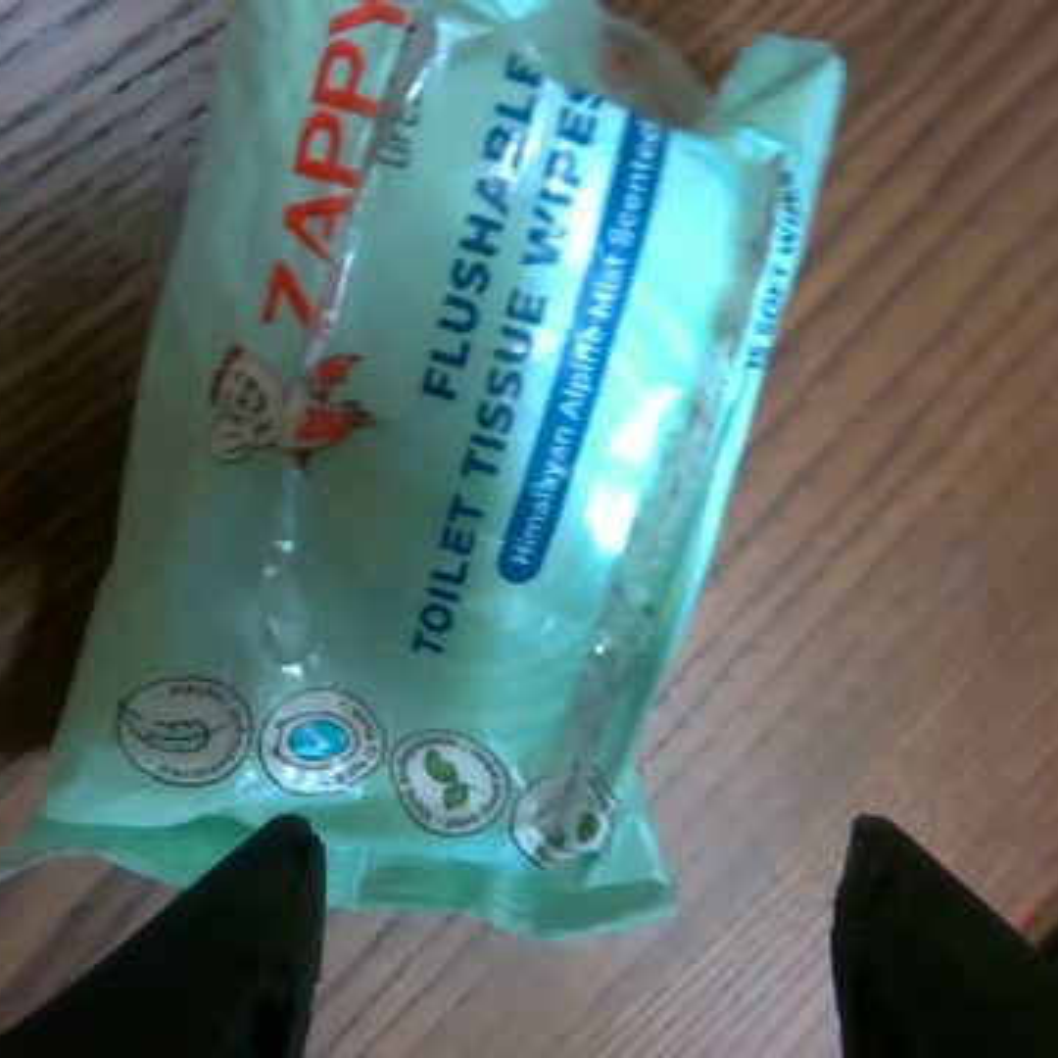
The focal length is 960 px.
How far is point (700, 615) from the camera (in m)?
0.16
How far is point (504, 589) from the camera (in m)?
0.10
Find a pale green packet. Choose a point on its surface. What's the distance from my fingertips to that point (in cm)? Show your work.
Where the fingertips would meet: pixel (557, 870), depth ≈ 9.5 cm
Pale green packet: pixel (456, 357), depth ≈ 9.3 cm
Ahead = object depth - fingertip depth = 9.3 - 9.5 = -0.2 cm
Right of the fingertips ≈ -1.0 cm
Down from the fingertips ≈ -5.1 cm
Straight-line distance = √(ahead² + right² + down²) = √((-0.2)² + (-1.0)² + (-5.1)²) = 5.2 cm
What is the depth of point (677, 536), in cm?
10.4
